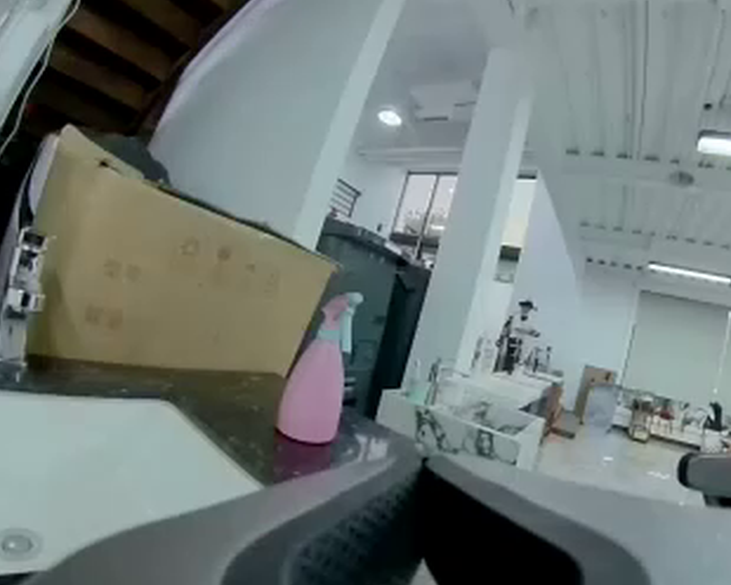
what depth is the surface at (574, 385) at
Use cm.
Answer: It's 451.7 centimetres away.
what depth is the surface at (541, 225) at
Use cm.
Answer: It's 448.6 centimetres away.
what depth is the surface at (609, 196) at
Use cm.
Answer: It's 327.2 centimetres away.
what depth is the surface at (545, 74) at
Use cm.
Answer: It's 203.0 centimetres away.
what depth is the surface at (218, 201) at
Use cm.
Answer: It's 132.3 centimetres away.
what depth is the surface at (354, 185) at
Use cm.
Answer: It's 589.4 centimetres away.
